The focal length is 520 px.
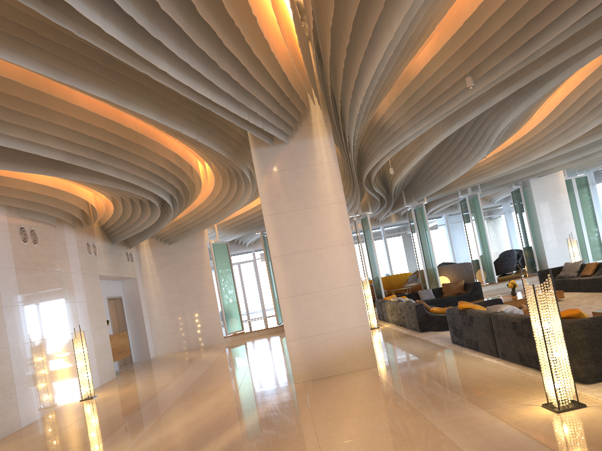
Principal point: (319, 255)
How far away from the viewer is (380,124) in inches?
356

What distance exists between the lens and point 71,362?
1054 cm

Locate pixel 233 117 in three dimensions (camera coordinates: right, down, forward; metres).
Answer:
(-1.05, -1.71, 6.44)

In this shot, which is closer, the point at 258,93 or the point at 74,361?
the point at 258,93

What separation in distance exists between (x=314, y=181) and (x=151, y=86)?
289 cm

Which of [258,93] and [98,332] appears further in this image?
[98,332]

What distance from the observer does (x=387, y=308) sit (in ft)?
43.2

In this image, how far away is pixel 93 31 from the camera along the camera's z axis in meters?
3.98

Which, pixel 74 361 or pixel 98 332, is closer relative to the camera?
pixel 74 361

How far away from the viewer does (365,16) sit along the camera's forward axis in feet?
16.2

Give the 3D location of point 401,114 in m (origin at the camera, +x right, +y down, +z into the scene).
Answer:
(1.32, -2.25, 8.32)

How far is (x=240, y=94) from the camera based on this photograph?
6.01 meters

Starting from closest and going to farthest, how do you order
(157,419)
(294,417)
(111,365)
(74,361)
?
(294,417) → (157,419) → (74,361) → (111,365)

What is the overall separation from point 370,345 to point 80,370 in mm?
5906

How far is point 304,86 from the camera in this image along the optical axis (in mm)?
6987

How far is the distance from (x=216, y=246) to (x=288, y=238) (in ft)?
34.4

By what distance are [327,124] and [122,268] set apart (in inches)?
382

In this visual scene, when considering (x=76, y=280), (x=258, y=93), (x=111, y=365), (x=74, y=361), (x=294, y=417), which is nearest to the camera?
(x=294, y=417)

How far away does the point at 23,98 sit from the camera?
5402 mm

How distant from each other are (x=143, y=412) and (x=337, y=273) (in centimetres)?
349

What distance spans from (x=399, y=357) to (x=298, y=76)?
4472mm

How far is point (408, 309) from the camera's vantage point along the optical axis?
10954 mm

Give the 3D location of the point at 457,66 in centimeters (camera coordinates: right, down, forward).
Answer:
(175, -241, 662)
